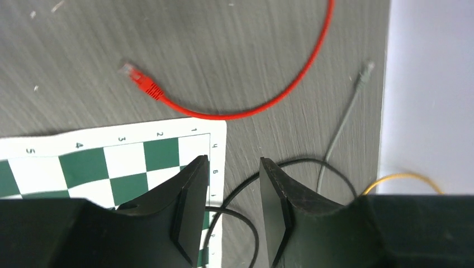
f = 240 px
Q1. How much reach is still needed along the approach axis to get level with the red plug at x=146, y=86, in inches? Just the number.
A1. 3.8

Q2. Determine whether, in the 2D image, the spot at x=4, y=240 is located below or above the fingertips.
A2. below

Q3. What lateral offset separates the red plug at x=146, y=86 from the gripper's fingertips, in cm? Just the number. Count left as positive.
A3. 8.1

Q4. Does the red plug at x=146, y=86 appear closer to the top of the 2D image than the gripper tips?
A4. yes

